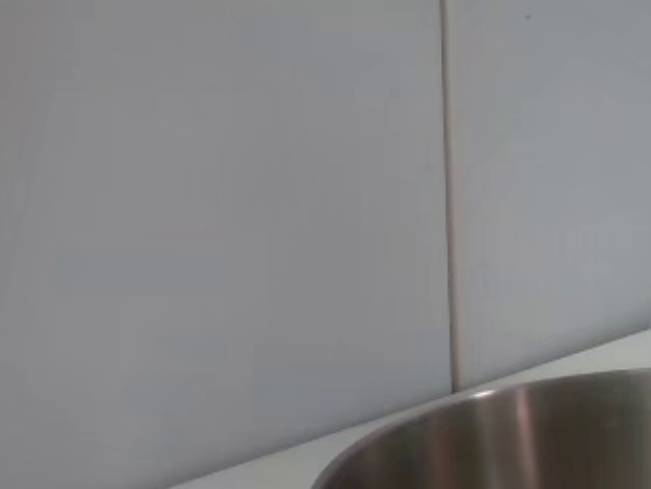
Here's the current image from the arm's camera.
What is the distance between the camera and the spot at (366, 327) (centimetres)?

65.6

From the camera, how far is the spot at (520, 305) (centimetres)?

74.4

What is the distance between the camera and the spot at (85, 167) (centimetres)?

53.6

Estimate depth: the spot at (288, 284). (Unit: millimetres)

617

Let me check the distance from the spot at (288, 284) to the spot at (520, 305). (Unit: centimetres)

18.6

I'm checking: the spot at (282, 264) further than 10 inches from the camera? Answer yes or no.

Yes

